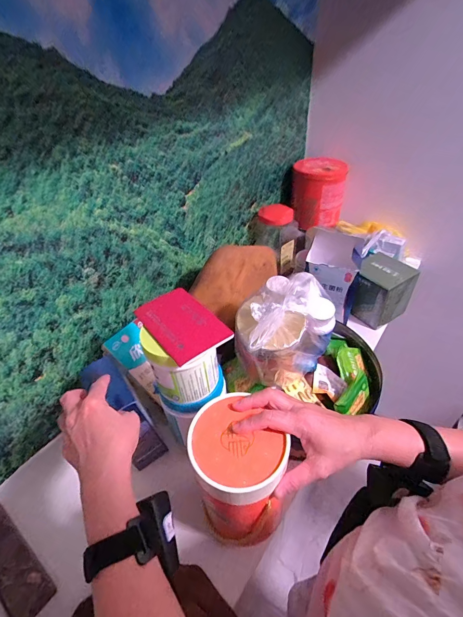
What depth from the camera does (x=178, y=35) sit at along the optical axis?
0.488 meters

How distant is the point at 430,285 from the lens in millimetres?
987

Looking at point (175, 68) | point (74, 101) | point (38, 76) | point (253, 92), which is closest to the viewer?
point (38, 76)

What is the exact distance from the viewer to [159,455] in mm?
521

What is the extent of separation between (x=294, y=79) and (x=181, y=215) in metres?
0.464

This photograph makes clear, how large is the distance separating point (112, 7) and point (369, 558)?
65.4 cm

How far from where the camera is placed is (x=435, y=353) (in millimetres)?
1116

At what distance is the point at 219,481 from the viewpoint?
0.316m

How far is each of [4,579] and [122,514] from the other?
26.2 centimetres

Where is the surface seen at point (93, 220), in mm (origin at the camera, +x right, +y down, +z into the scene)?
(-216, -138, 488)

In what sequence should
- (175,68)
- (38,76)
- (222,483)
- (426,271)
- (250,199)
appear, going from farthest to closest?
(426,271)
(250,199)
(175,68)
(38,76)
(222,483)

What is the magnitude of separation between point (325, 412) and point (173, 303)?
0.790 feet

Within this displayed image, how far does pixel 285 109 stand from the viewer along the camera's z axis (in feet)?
2.585

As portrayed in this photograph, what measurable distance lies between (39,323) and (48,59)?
34.2 cm

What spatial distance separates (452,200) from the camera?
32.27 inches

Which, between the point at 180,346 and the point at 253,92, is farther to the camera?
the point at 253,92

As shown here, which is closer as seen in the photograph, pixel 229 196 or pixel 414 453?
pixel 414 453

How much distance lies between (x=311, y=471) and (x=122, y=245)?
45.1 cm

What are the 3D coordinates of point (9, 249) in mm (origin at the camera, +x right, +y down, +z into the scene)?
(-290, -77, 410)

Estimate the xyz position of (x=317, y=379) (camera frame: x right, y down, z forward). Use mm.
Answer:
(146, 121, 530)

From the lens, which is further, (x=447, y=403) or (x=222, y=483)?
(x=447, y=403)

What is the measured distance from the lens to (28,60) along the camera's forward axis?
0.355 metres

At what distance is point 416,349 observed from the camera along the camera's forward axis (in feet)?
3.718
